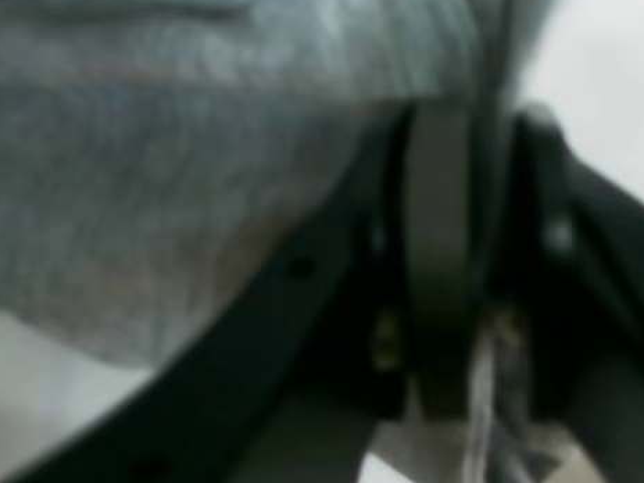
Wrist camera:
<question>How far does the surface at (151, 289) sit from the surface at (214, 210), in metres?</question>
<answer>0.017 metres</answer>
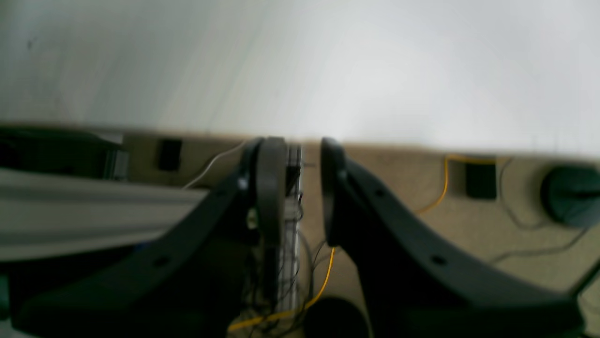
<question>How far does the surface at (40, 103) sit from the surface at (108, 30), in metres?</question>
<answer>0.107 metres</answer>
